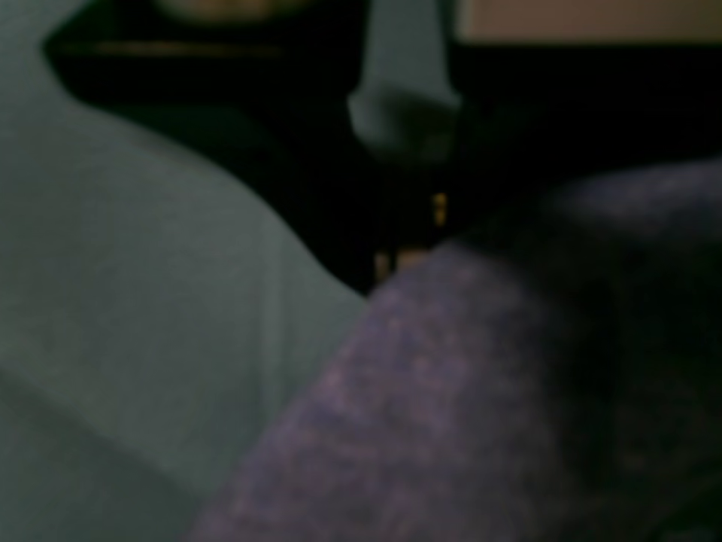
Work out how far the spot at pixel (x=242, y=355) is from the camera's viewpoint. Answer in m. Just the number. 0.108
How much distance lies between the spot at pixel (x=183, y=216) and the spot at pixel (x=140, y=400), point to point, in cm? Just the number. 4.5
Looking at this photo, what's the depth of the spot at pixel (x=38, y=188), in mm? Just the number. 99
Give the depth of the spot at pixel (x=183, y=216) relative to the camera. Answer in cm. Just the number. 10.7
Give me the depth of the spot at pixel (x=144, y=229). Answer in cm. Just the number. 10.5
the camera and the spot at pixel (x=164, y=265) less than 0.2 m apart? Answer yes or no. yes
